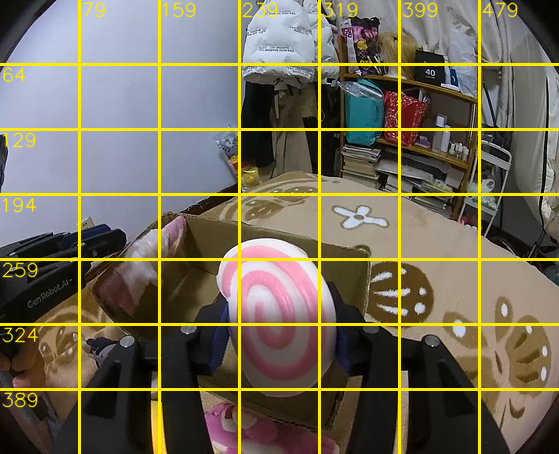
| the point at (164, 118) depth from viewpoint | 85.8cm |
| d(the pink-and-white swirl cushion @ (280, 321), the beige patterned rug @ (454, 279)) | 32.5cm |
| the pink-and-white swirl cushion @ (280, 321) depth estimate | 8.8cm |
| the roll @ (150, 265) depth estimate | 17.2cm |
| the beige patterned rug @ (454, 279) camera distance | 25.1cm |
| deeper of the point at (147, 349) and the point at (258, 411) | The point at (258, 411) |
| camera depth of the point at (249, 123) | 96.5cm |
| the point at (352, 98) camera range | 80.1cm |
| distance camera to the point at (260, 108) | 92.1cm |
